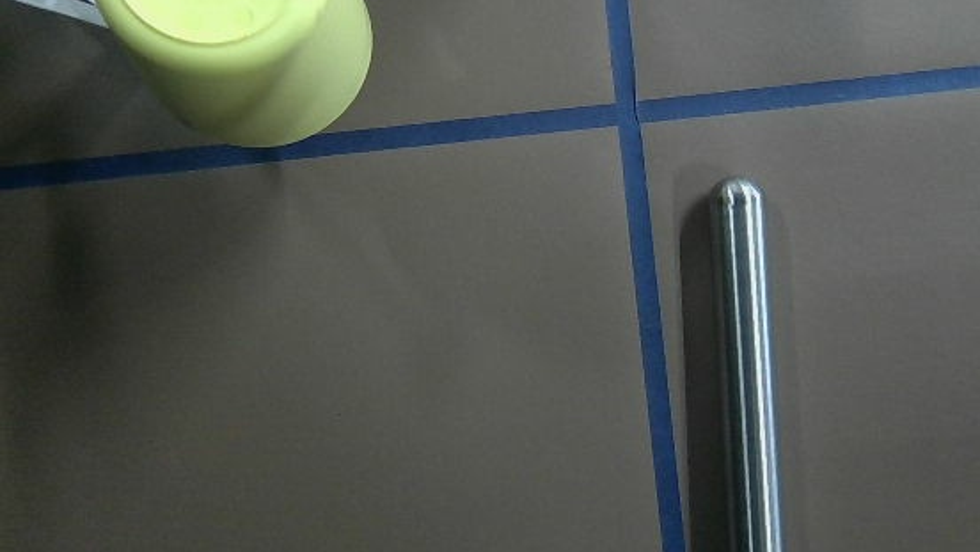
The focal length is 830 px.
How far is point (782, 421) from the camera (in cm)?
36.0
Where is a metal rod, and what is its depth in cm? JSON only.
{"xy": [739, 210], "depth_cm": 34.4}
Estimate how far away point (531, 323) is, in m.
0.359
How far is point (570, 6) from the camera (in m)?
0.360
